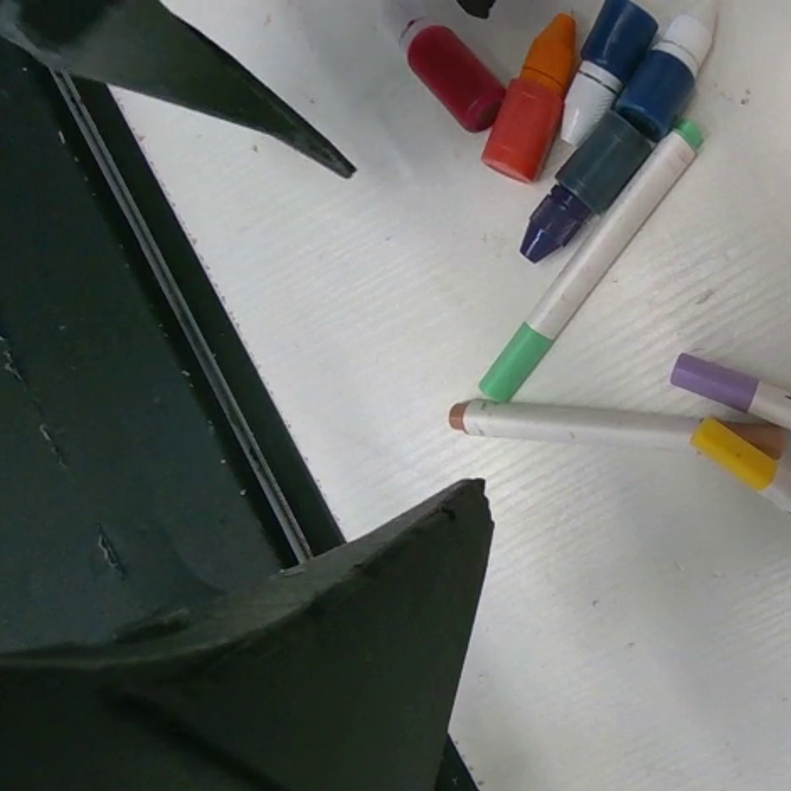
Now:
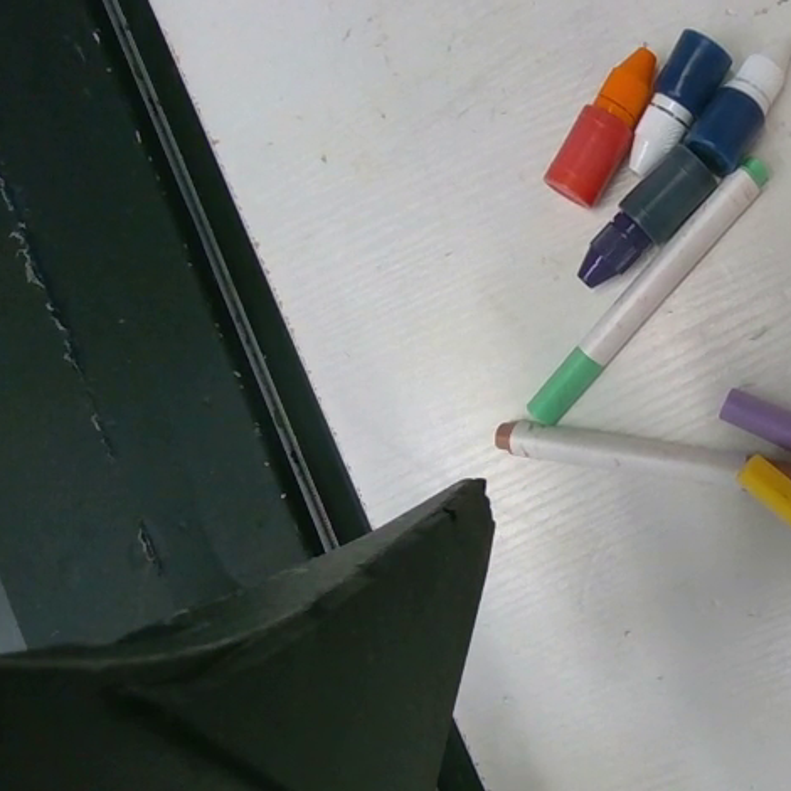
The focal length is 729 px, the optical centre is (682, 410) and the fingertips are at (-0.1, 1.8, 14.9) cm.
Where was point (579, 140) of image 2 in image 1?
[511, 114]
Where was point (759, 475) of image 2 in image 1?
[713, 437]
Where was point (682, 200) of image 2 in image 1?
[618, 167]
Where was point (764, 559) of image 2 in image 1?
[723, 520]
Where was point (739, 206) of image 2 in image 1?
[676, 169]
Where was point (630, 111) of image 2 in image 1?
[559, 81]
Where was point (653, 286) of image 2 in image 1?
[595, 256]
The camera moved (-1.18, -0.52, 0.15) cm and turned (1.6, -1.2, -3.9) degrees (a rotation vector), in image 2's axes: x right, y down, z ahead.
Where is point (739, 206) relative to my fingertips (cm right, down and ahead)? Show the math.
Same point in image 1: (676, 169)
Lens distortion: small
With the camera's turn undone = (676, 169) rotated by (-1.6, 1.2, 3.9) degrees = (707, 192)
Shift in x = 707 - 739 = -32 px
Pixels from centre = 707 - 682 = 25 px
Depth = (focal length * move right - pixels from centre * move ahead) / shift = (729 * (-1.18) - 25 * 0.15) / (-32) = (-860.22 - 3.75) / (-32) = -863.97 / (-32) = 27.0 cm
Right of the camera = (x - centre x) * depth / focal length = (739 - 682) * 27.0 / 729 = 2.1 cm
Down from the camera = (y - centre y) * depth / focal length = (206 - 410) * 27.0 / 729 = -7.6 cm
Offset = (right, down, depth) - fingertips = (2.1, -7.6, 27.0) - (-0.1, 1.8, 14.9) = (2.2, -9.4, 12.1) cm
Between the fingers? no
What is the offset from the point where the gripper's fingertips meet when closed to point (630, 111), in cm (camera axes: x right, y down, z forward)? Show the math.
Same point in image 1: (559, 81)
Lens distortion: small
With the camera's turn undone = (559, 81) rotated by (-1.6, 1.2, 3.9) degrees = (598, 99)
Shift in x = 598 - 630 = -32 px
Pixels from centre = 598 - 682 = -84 px
Depth = (focal length * move right - pixels from centre * move ahead) / shift = (729 * (-1.18) - (-84) * 0.15) / (-32) = (-860.22 - (-12.6)) / (-32) = -847.62 / (-32) = 26.5 cm
Right of the camera = (x - centre x) * depth / focal length = (630 - 682) * 26.5 / 729 = -1.9 cm
Down from the camera = (y - centre y) * depth / focal length = (111 - 410) * 26.5 / 729 = -10.9 cm
Offset = (right, down, depth) - fingertips = (-1.9, -10.9, 26.5) - (-0.1, 1.8, 14.9) = (-1.8, -12.7, 11.6) cm
Between the fingers? no
